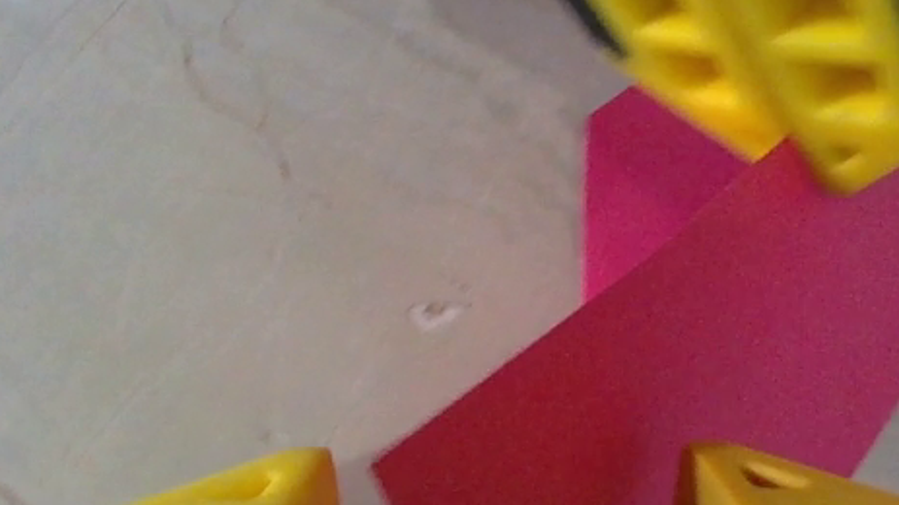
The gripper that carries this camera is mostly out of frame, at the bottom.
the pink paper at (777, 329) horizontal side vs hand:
Right
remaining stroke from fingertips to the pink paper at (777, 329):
23 millimeters
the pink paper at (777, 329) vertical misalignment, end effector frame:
Up: 7 millimeters
